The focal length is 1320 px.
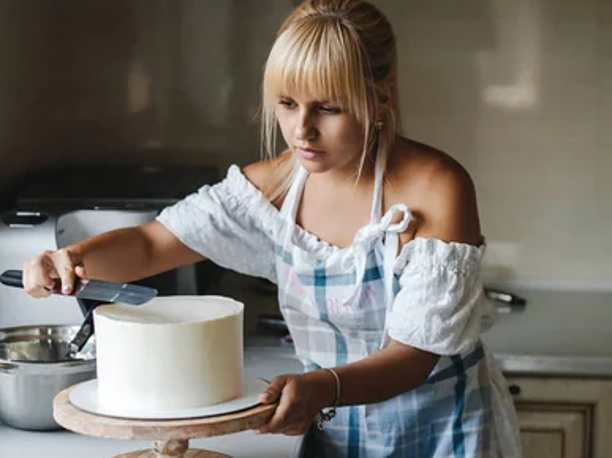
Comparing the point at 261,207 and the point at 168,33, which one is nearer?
the point at 261,207

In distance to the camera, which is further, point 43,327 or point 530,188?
point 530,188

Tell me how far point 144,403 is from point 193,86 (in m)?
1.55

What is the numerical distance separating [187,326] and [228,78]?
4.98ft

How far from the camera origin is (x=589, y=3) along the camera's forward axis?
2.88m

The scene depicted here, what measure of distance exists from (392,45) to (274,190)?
31 centimetres

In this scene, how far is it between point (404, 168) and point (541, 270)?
121cm

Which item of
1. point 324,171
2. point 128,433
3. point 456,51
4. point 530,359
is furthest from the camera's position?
point 456,51

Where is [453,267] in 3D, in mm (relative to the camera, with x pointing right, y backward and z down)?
(191, -1720, 50)

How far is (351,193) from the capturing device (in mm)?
1870

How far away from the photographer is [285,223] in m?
1.90

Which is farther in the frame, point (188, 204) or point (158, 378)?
point (188, 204)

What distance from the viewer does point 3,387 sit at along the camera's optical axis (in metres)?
1.86

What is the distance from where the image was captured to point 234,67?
296cm

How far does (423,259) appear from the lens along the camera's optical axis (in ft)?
5.64

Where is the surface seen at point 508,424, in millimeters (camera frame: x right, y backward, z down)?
(302, -1978, 292)

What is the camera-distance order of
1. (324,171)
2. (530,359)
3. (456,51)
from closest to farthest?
(324,171) → (530,359) → (456,51)

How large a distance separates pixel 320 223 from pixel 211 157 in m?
1.15

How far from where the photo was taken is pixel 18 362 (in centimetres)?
185

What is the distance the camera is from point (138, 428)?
1.47 m

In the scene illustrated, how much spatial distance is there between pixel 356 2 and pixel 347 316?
0.43 meters

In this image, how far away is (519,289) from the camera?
2.97 m

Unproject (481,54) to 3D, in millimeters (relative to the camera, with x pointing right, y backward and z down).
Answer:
(386, -2915, -384)
